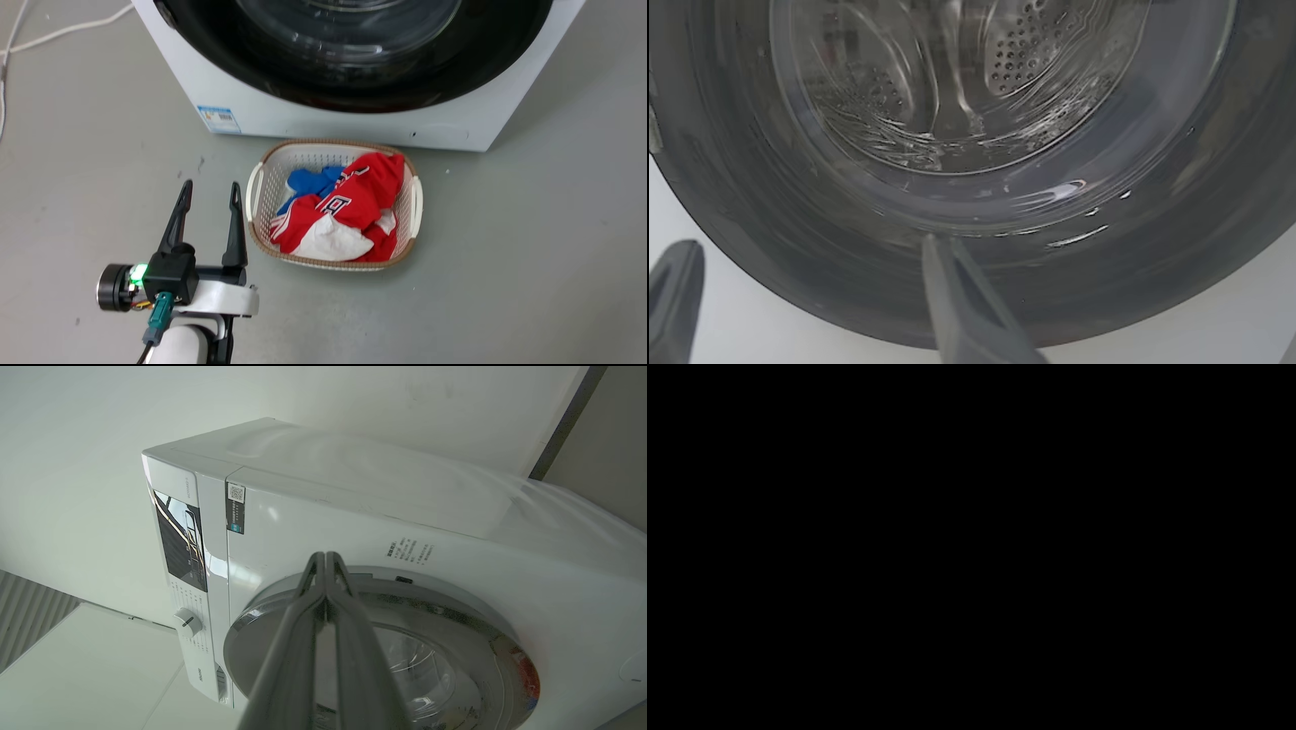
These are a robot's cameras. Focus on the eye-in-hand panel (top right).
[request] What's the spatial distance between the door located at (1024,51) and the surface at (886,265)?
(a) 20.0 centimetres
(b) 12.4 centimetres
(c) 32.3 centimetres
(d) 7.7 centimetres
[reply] a
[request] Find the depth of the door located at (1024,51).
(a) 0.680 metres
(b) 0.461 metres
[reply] b
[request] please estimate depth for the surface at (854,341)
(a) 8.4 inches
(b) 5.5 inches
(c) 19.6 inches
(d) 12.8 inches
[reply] c
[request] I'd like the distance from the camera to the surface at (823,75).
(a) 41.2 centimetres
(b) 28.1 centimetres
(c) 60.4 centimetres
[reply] a
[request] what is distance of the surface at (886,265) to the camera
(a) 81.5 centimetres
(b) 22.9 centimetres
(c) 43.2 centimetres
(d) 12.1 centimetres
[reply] c
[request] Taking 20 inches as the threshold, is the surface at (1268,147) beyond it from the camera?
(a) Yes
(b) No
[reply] b
